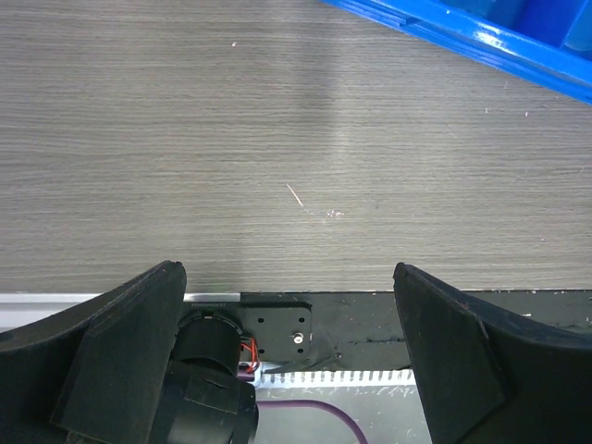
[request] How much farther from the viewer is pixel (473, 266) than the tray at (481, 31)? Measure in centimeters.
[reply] Roughly 16.3 centimeters.
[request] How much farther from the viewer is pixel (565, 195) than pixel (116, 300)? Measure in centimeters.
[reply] Roughly 22.7 centimeters.
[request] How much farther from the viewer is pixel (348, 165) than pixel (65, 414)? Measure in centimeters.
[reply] Roughly 23.3 centimeters.
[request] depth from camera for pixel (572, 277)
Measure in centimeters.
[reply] Roughly 36.3 centimeters.
